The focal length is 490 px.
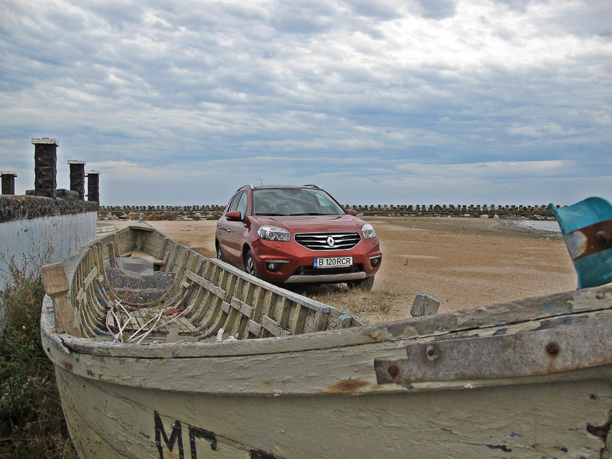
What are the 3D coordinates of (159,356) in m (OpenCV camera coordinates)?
(-0.74, 0.64, 2.48)

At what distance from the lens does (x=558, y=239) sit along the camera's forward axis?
74.3ft

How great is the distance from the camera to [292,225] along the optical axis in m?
7.56

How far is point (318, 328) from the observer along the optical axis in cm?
334

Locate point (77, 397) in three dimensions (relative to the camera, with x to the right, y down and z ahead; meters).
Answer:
(-1.54, 1.13, 3.32)

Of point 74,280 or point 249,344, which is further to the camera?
point 74,280

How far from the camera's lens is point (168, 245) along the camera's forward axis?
31.9 ft

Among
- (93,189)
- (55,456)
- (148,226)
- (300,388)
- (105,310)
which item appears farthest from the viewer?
(93,189)

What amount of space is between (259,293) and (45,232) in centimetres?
589

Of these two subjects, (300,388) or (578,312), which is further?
(300,388)

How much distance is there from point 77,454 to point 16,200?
183 inches

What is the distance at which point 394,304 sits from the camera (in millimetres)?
7863

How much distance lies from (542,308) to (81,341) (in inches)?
104

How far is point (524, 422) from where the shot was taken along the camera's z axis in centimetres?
169

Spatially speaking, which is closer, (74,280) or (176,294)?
(74,280)

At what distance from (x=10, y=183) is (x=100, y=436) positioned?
2901 centimetres

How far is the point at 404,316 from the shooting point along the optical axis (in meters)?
7.05

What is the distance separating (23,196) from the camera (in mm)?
7652

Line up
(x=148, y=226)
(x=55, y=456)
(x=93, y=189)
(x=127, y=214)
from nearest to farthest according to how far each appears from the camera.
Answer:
(x=55, y=456), (x=148, y=226), (x=93, y=189), (x=127, y=214)

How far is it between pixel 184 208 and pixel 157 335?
55.2 m

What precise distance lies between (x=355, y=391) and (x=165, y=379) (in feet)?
3.52

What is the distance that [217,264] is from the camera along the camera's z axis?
6605mm

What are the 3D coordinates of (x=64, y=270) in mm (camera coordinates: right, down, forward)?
(-1698, 289, 3467)
